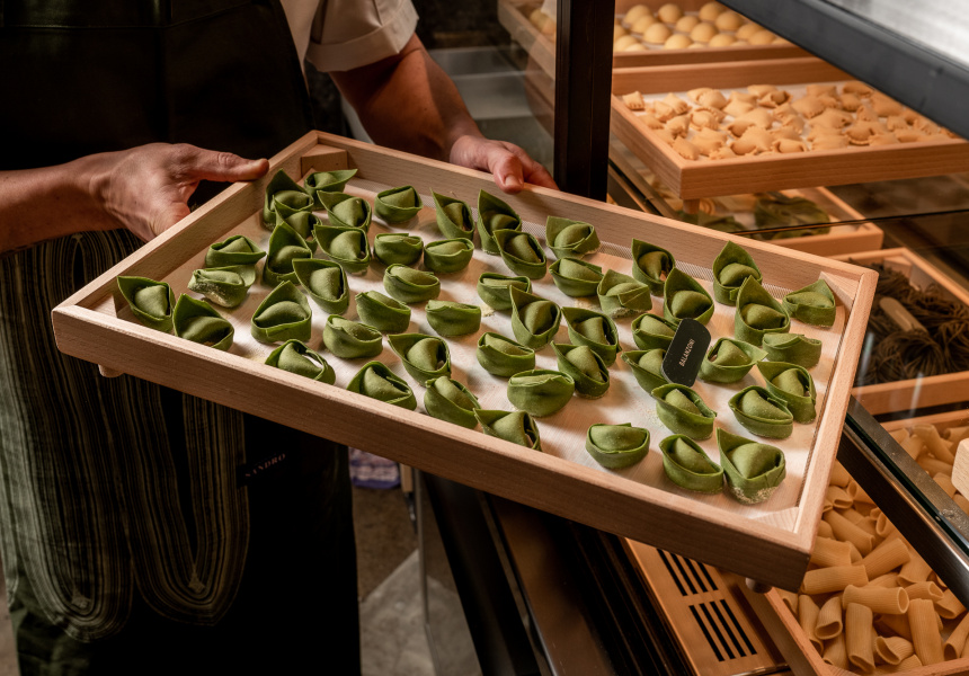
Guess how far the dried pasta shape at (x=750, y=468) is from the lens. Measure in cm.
Approximately 81.1 centimeters.
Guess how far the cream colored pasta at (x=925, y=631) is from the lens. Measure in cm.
Approximately 97.4 centimeters.
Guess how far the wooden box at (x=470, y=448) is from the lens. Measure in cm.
Approximately 81.3 centimeters.
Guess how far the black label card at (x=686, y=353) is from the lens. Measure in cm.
Approximately 89.7 centimeters.
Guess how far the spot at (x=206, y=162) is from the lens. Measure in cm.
Approximately 102.7 centimeters.
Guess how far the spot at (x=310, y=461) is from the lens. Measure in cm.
Approximately 135.5 centimeters.
